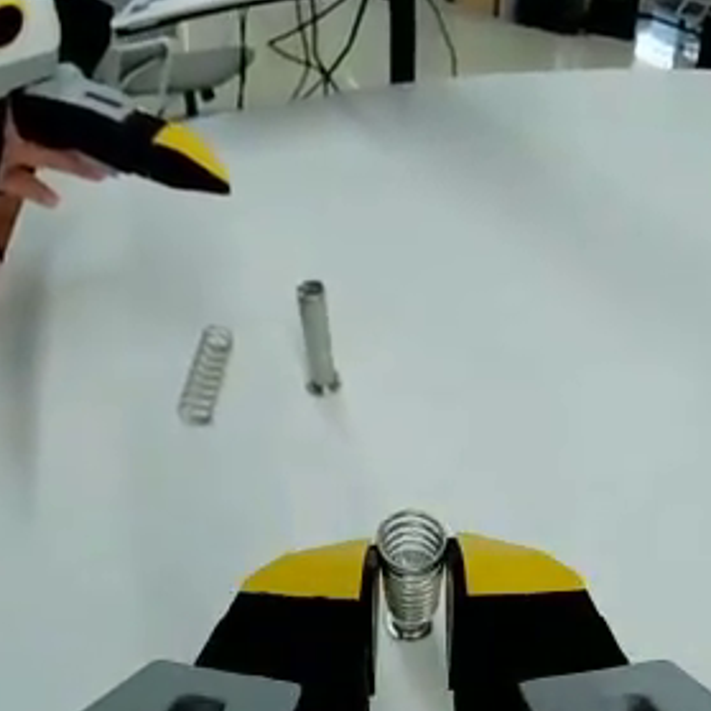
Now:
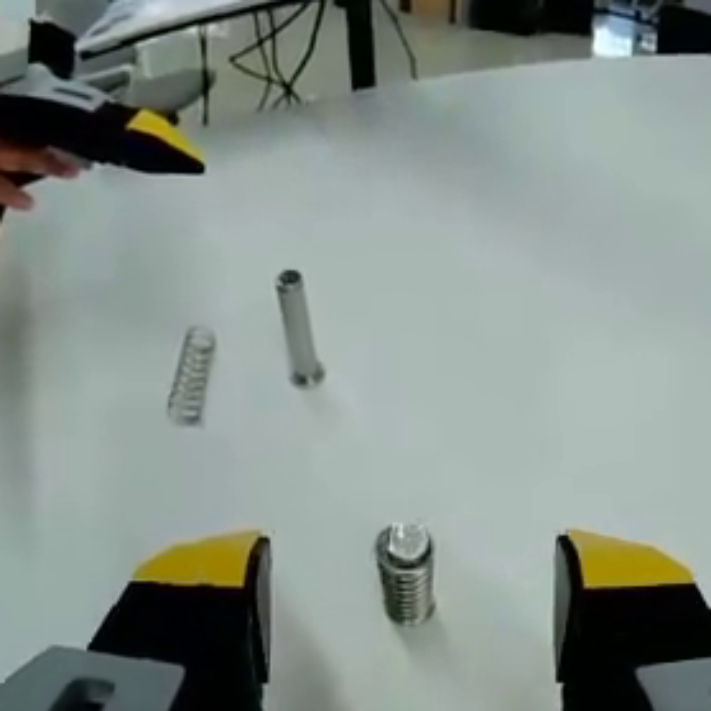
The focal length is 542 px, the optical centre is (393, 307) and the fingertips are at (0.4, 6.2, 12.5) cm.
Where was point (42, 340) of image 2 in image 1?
[56, 320]
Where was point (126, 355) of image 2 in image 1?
[139, 347]
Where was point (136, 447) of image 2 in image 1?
[145, 442]
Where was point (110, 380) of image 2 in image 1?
[122, 371]
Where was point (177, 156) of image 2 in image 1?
[202, 174]
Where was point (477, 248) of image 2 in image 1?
[505, 263]
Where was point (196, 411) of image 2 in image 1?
[208, 411]
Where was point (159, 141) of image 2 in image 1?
[185, 158]
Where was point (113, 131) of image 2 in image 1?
[140, 143]
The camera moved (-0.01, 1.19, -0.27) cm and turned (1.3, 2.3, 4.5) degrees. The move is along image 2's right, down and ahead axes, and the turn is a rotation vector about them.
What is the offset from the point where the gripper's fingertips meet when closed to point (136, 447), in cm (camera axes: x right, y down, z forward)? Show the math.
Match in image 1: (145, 442)
Lens distortion: large, but it mostly cancels out here
Without the rotation = (145, 442) rotated by (-1.3, -2.3, -4.5) degrees = (129, 478)
Shift in y = 478 − 447 = 31 px
Pixels from centre = 478 − 307 = 171 px
Depth = (focal length × move down − pixels from centre × move ahead) ÷ shift = (542 × 1.19 − 171 × (-0.27)) ÷ 31 = (644.98 − (-46.17)) ÷ 31 = 691.15 ÷ 31 = 22.3 cm
Right of the camera ≈ -11.8 cm
Down from the camera ≈ 6.4 cm
Offset = (right, down, depth) − fingertips = (-11.8, 6.4, 22.3) − (0.4, 6.2, 12.5) = (-12.2, 0.2, 9.8) cm
Between the fingers? no
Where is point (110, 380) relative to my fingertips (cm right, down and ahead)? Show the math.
Match in image 1: (122, 371)
Lens distortion: large, but it mostly cancels out here
Without the rotation = (122, 371) rotated by (-1.3, -2.3, -4.5) degrees = (100, 407)
Shift in y = 407 − 380 = 27 px
Pixels from centre = 407 − 307 = 100 px
Depth = (focal length × move down − pixels from centre × move ahead) ÷ shift = (542 × 1.19 − 100 × (-0.27)) ÷ 27 = (644.98 − (-27)) ÷ 27 = 671.98 ÷ 27 = 24.9 cm
Right of the camera ≈ -14.5 cm
Down from the camera ≈ 3.8 cm
Offset = (right, down, depth) − fingertips = (-14.5, 3.8, 24.9) − (0.4, 6.2, 12.5) = (-14.9, -2.4, 12.4) cm
Between the fingers? no
